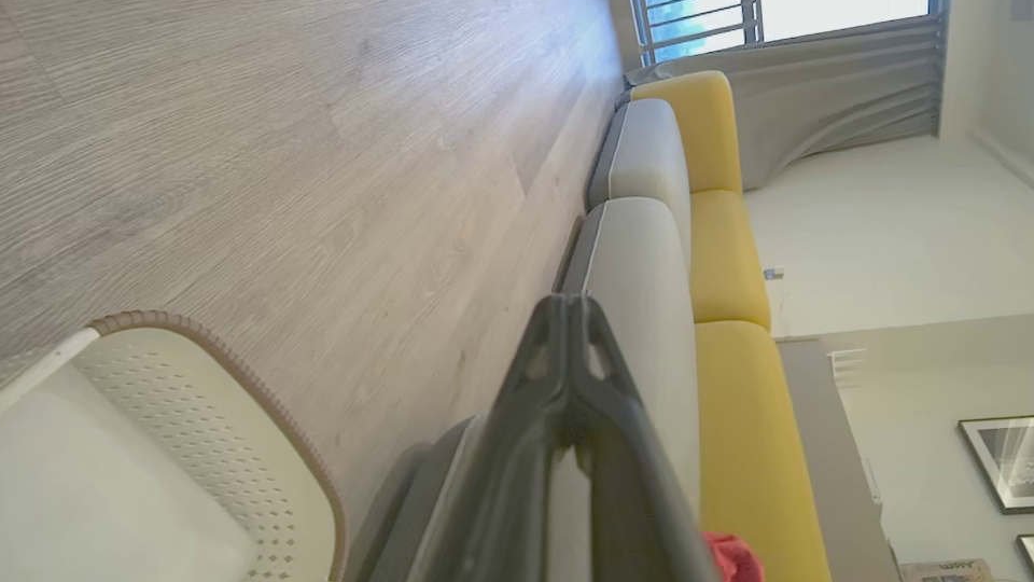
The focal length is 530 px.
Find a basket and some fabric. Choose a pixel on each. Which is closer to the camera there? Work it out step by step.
Basket: pixel (119, 508), depth ≈ 37.6 cm
Fabric: pixel (837, 89), depth ≈ 359.9 cm
Depths: 37.6 < 359.9
Closer: basket
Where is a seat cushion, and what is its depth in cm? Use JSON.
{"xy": [755, 483], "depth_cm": 149.5}
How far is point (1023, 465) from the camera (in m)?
1.948
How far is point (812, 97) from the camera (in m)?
3.617
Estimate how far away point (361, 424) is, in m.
0.724
